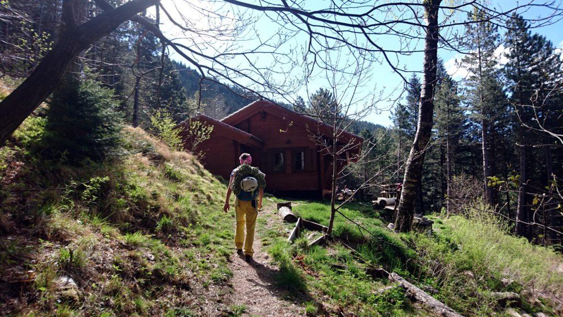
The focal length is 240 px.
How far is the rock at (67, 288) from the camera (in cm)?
238.9
